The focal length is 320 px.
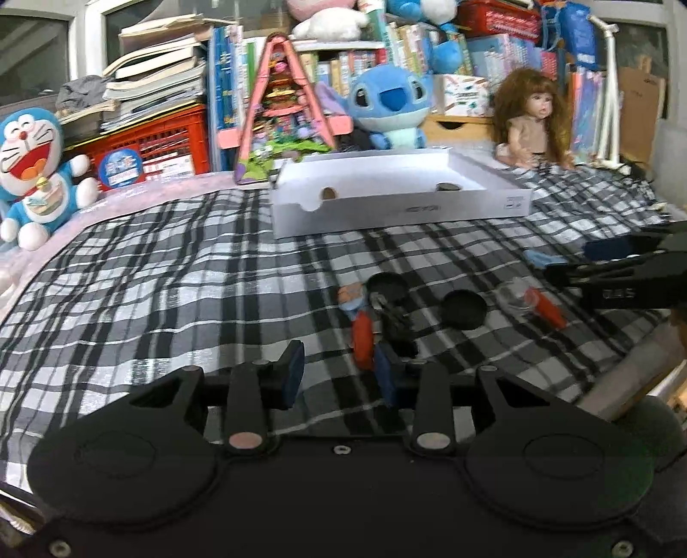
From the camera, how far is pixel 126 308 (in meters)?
0.210

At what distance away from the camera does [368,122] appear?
0.501 metres

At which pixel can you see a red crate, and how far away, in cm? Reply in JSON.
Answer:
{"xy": [159, 146], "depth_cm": 49.7}

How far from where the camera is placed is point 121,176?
0.505 m

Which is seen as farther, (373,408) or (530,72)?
(530,72)

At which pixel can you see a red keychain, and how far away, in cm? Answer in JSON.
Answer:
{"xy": [363, 337], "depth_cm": 17.6}

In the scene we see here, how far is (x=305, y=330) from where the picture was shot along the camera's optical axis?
0.647 feet

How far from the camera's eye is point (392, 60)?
1.863ft

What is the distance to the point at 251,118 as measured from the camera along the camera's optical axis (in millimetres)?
444

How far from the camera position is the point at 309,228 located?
0.298 metres

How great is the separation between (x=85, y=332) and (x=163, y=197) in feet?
1.012

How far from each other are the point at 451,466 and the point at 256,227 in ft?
0.982

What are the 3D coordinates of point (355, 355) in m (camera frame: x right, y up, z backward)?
(0.008, -0.047, -0.174)

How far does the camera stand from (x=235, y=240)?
0.956 feet

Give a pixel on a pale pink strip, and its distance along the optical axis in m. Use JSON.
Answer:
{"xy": [142, 189], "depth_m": 0.475}

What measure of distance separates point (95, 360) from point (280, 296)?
14.4 cm

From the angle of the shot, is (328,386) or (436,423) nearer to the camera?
(436,423)

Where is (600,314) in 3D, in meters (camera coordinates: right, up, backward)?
(0.199, -0.034, -0.185)

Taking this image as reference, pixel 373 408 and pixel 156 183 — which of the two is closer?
pixel 373 408

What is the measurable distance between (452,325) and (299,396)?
10.4 cm
